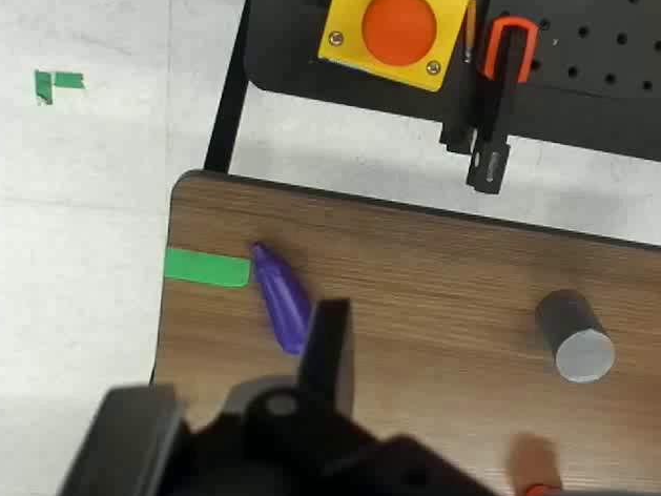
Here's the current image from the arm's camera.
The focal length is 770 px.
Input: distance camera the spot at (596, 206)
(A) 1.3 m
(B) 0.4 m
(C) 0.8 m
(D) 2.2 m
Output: (A)
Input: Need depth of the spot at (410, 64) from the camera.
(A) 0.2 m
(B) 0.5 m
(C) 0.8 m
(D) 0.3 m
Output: (B)
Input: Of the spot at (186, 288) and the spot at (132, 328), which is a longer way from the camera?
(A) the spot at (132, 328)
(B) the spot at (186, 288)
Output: (A)
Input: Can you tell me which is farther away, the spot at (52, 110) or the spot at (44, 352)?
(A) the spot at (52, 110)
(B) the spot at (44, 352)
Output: (B)
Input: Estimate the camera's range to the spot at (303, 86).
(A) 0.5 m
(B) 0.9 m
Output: (A)
